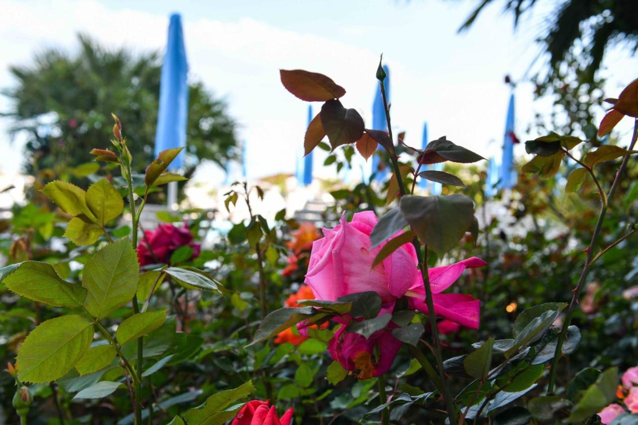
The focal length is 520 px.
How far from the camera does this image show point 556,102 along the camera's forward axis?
200 centimetres

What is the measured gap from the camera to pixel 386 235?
9.7 inches

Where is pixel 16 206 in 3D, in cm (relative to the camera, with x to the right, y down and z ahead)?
(-81, -2, 139)

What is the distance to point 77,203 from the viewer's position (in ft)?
1.43

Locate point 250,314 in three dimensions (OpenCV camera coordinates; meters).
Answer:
(-0.13, 0.19, 0.97)

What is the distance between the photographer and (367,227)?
0.34m

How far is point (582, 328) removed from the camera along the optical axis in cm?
174

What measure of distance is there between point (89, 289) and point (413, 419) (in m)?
0.88

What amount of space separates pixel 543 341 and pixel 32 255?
89 cm

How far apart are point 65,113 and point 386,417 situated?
13.2 meters

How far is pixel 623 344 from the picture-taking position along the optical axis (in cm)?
119

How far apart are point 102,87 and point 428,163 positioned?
43.5ft

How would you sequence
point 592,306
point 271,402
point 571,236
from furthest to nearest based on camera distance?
1. point 571,236
2. point 592,306
3. point 271,402

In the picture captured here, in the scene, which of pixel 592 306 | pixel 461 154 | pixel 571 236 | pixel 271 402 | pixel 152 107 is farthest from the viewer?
pixel 152 107

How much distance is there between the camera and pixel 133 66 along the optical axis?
506 inches

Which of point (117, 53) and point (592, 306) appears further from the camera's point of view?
point (117, 53)

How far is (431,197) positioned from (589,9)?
308 centimetres

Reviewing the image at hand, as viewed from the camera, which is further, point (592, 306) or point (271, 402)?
point (592, 306)

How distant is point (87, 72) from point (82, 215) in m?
13.7

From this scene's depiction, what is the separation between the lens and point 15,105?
12.5m

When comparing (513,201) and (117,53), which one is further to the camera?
(117,53)

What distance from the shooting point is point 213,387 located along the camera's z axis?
2.23 ft

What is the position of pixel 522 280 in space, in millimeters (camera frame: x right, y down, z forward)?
(616, 207, 1570)
